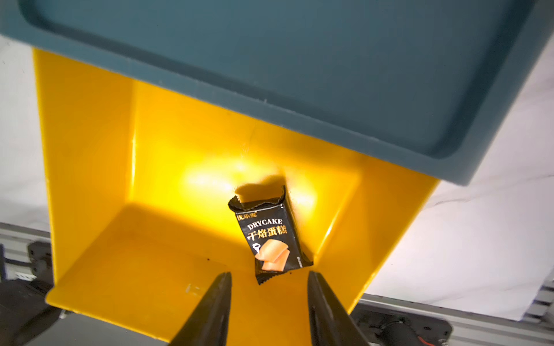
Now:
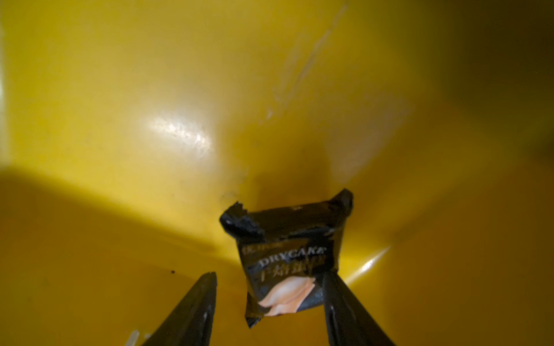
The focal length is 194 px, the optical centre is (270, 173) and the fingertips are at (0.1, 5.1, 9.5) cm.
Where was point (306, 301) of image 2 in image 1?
[288, 263]
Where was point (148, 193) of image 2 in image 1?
[195, 208]
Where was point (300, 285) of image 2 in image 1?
[278, 247]
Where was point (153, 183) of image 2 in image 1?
[197, 201]
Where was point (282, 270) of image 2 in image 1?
[263, 233]
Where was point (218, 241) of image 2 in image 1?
[229, 233]
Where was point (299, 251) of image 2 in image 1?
[267, 221]
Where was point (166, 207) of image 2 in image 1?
[201, 215]
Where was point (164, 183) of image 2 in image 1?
[203, 201]
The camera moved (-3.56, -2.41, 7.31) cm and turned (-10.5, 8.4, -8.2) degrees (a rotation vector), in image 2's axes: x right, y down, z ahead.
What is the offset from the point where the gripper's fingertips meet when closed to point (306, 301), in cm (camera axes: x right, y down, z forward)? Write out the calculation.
In image 1: (288, 263)
Lens distortion: small
Corrected for the turn = (288, 263) rotated by (10.5, -8.4, 8.2) degrees = (250, 222)
Parallax in y = 222 - 301 = -79 px
Pixels from centre = 222 - 173 = 49 px
Depth = (focal length * move down - pixels from centre * move ahead) / parallax = (194 * (-2.41) - 49 * 7.31) / (-79) = (-467.54 - 358.19) / (-79) = -825.73 / (-79) = 10.5 cm
Right of the camera: about 2.0 cm
Down from the camera: about 6.5 cm
Offset = (right, down, depth) - fingertips = (2.0, 6.5, 10.5) - (0.1, 5.1, 9.5) = (1.9, 1.4, 1.0) cm
Between the fingers? maybe
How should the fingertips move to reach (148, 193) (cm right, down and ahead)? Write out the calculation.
In image 1: (195, 208)
Lens distortion: small, but non-square pixels can throw off triangulation
Depth by eye: about 10.3 cm
Right of the camera = (x - centre x) * depth / focal length = (148 - 270) * 10.3 / 194 = -6.5 cm
Down from the camera = (y - centre y) * depth / focal length = (193 - 173) * 10.3 / 194 = 1.1 cm
Offset = (right, down, depth) - fingertips = (-6.5, 1.1, 10.3) - (0.1, 5.1, 9.5) = (-6.6, -4.0, 0.8) cm
Between the fingers? no
